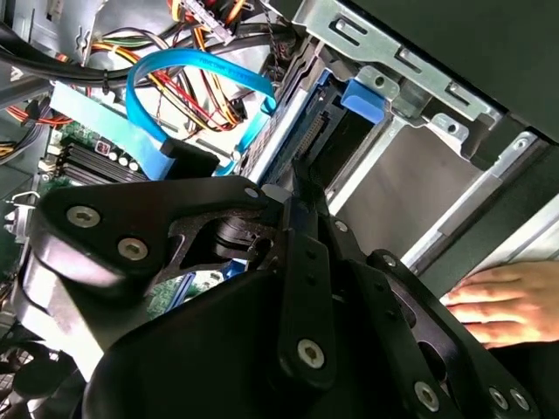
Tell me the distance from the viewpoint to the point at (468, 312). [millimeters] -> 372
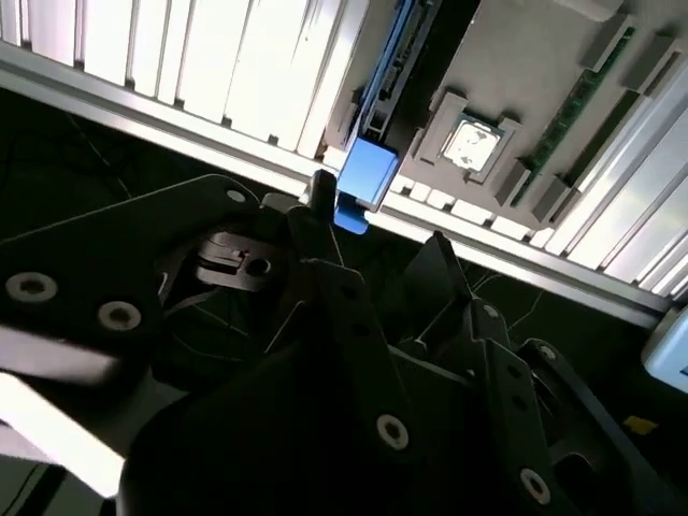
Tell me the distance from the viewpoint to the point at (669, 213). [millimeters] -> 362
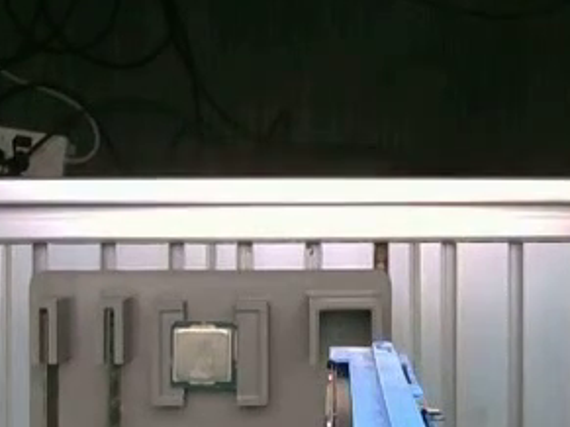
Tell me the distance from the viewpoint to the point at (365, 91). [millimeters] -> 1296
